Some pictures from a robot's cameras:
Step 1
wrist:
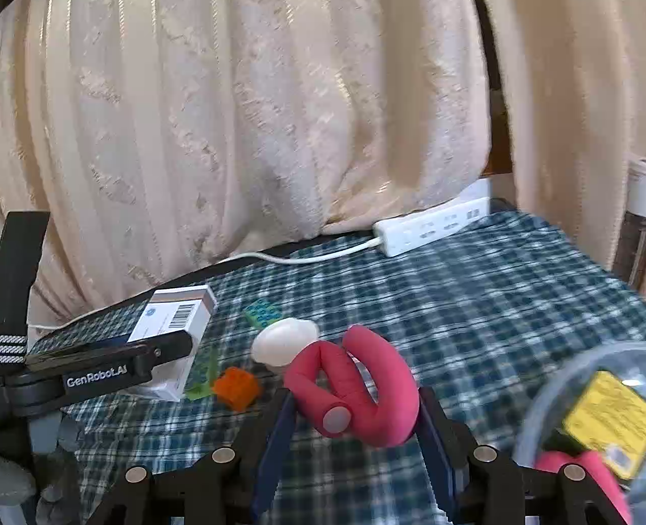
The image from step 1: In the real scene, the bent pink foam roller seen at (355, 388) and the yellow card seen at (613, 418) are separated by 160 millimetres, point to point.
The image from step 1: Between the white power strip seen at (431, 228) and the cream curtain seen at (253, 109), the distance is 283 millimetres.
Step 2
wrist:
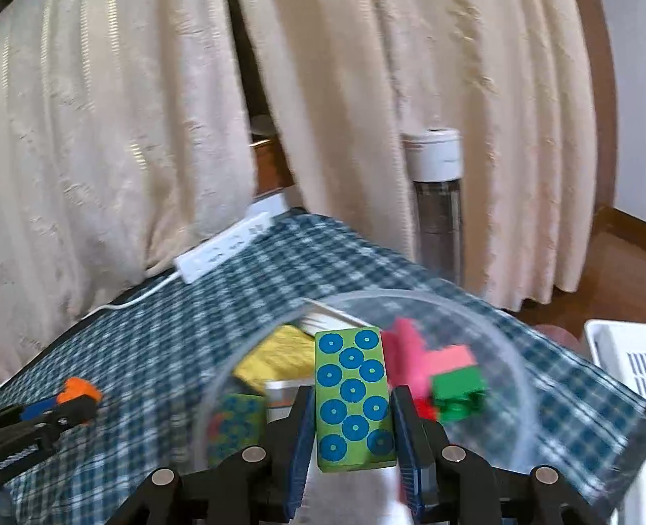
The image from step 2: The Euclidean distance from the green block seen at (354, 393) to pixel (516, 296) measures 1236 millimetres.
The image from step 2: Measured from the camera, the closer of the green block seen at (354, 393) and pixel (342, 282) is the green block seen at (354, 393).
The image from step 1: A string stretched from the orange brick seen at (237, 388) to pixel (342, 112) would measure 368 millimetres.
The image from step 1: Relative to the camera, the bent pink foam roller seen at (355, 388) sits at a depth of 117 millimetres.
